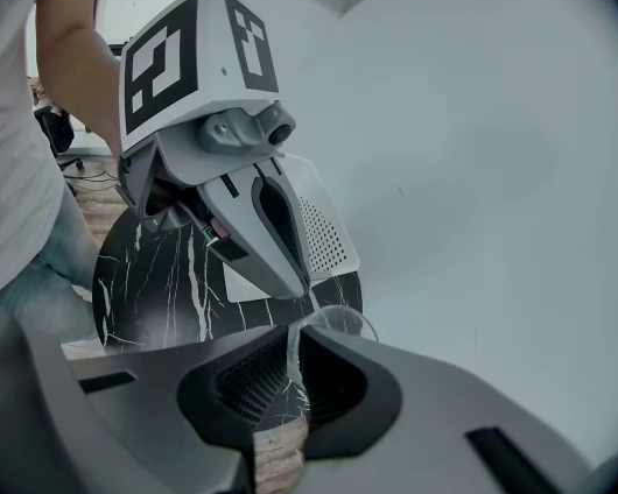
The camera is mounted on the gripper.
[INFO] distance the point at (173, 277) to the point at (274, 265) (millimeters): 379
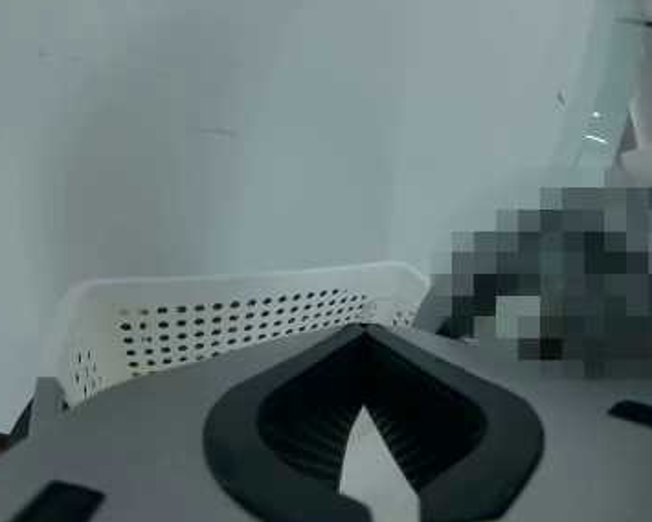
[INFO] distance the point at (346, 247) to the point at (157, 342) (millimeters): 440
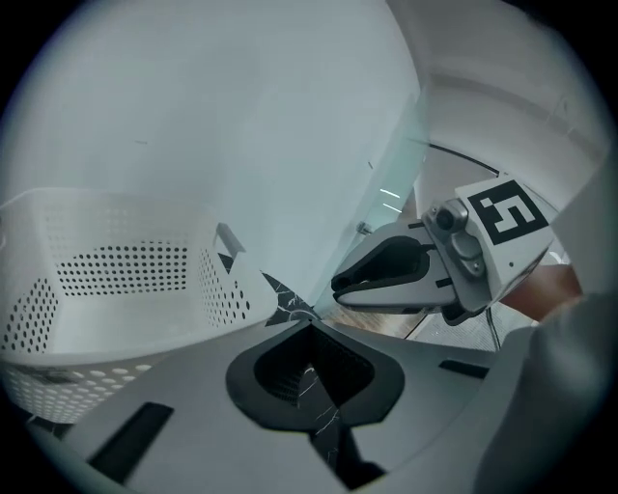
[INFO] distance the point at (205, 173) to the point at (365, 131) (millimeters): 834
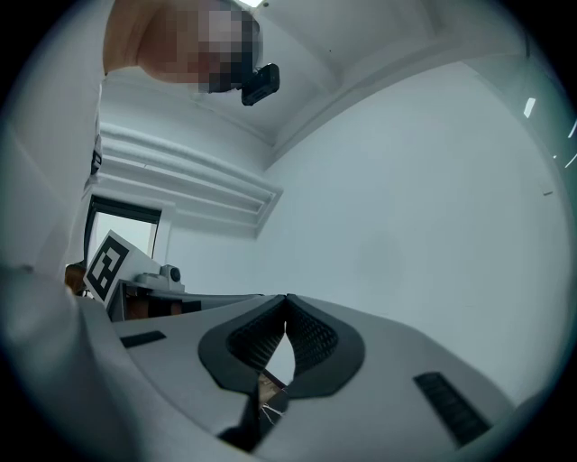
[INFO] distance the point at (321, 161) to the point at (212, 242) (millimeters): 1283
